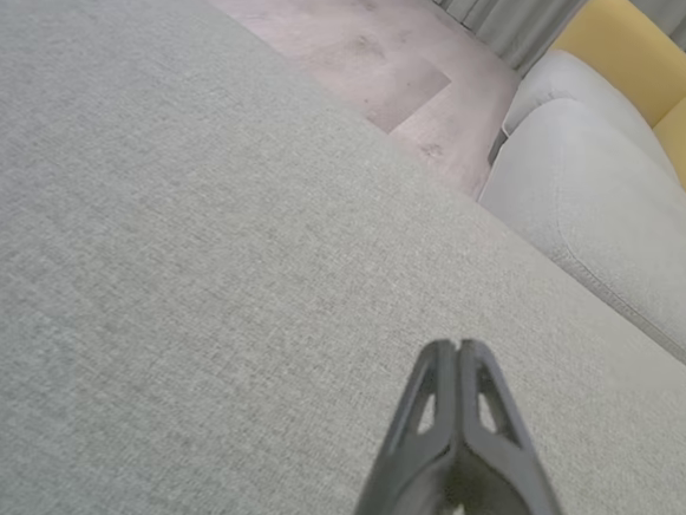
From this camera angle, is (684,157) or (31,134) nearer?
(31,134)

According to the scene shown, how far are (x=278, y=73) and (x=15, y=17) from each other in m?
0.158

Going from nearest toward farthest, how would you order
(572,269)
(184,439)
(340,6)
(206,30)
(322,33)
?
(184,439)
(206,30)
(572,269)
(322,33)
(340,6)

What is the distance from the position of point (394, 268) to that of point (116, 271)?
12.8cm

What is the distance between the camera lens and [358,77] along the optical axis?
1.713 metres

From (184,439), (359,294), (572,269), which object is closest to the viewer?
(184,439)

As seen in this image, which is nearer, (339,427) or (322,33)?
(339,427)

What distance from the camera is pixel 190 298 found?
0.211 m

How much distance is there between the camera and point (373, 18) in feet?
7.505

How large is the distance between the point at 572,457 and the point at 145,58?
29.0cm

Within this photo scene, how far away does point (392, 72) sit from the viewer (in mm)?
1943

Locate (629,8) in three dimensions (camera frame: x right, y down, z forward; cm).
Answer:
(128.4, -113.2, 250.1)

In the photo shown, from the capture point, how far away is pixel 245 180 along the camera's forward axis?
0.280 m

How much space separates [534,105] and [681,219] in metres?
0.849

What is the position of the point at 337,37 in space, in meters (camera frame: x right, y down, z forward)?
(-0.009, -0.667, 1.849)

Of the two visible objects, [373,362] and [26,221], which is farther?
[373,362]

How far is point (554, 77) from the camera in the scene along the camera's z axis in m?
1.884

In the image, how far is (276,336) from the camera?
21.7cm

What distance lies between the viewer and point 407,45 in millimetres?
2313

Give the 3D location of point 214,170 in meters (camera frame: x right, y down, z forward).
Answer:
(-0.055, -0.038, 0.275)

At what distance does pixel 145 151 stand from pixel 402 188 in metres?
0.161

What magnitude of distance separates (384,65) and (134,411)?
1.876 metres

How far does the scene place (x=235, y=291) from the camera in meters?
0.223
